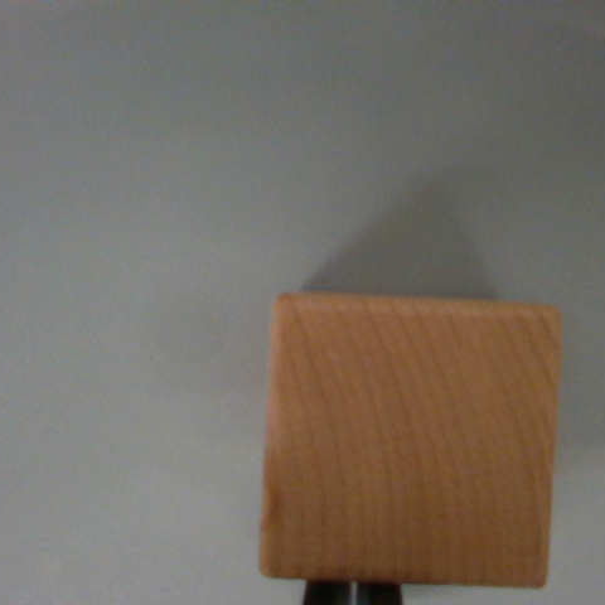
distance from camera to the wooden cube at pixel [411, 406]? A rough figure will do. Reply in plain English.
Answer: The distance from the camera to the wooden cube at pixel [411, 406] is 5 inches.
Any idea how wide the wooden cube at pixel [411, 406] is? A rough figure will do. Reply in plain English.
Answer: The real-world width of the wooden cube at pixel [411, 406] is close to 2 inches.
